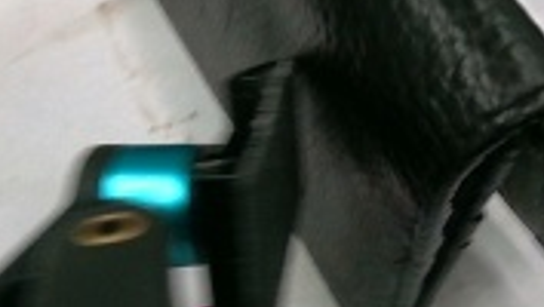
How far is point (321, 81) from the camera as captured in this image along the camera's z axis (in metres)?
0.117

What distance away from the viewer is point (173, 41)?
22.1 centimetres

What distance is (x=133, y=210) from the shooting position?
0.077m

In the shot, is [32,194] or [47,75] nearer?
[32,194]

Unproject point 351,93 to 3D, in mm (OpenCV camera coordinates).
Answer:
(13, -10, 106)

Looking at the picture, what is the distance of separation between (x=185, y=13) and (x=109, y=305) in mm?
146

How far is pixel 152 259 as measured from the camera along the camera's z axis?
0.228ft

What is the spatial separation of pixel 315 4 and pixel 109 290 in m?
0.066

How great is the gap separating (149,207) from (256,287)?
0.053 ft

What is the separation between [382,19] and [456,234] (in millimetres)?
37

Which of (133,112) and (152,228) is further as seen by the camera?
(133,112)

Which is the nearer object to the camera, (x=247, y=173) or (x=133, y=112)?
(x=247, y=173)

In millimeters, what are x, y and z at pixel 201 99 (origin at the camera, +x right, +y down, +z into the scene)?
(-20, -16, 203)

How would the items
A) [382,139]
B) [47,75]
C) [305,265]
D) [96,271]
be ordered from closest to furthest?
[96,271], [382,139], [305,265], [47,75]

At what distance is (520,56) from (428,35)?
0.044 ft

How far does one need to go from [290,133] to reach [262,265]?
0.025 m

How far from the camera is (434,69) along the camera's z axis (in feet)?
0.300

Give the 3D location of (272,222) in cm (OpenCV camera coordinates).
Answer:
(0.0, 0.9, 8.8)

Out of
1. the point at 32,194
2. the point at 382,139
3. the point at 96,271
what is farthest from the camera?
the point at 32,194

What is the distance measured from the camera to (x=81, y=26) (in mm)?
233

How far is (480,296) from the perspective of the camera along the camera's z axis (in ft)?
0.491

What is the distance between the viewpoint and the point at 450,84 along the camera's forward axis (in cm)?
8.9

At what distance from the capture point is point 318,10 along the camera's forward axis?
0.370 ft
